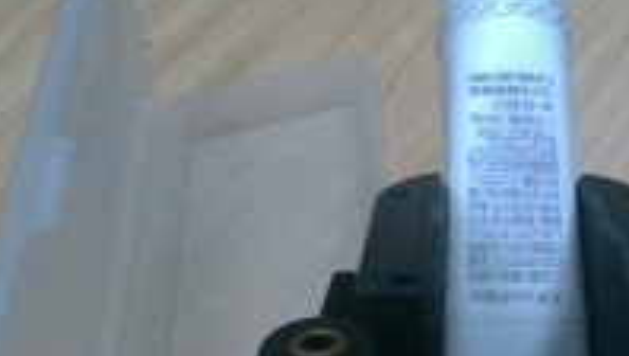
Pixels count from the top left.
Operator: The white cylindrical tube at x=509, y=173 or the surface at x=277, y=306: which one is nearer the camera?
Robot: white cylindrical tube at x=509, y=173
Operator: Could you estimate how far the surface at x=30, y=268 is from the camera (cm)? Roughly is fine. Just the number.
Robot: 13
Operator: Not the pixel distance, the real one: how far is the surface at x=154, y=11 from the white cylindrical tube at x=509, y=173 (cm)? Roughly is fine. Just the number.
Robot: 24
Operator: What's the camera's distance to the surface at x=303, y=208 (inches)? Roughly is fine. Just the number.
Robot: 9
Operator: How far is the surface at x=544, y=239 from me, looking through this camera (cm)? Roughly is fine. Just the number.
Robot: 9
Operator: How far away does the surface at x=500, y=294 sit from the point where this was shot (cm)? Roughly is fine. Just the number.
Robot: 9
